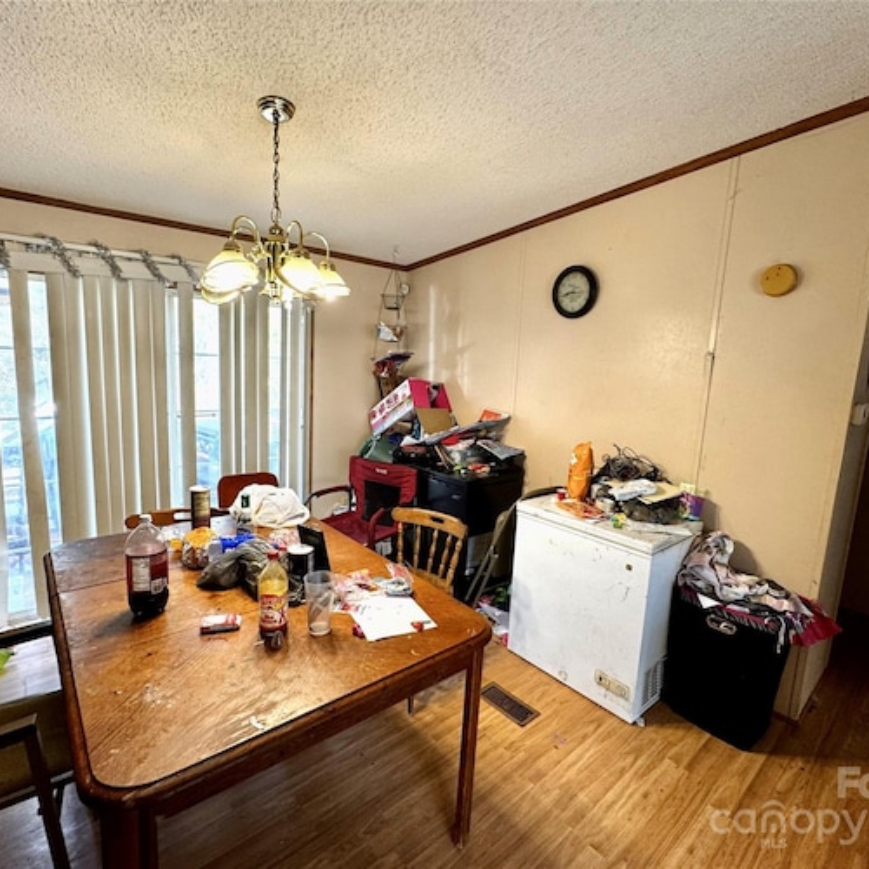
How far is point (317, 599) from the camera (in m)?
1.303
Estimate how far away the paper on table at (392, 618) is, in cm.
137.3
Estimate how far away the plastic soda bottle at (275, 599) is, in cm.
120.0
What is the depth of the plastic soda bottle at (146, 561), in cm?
130.0
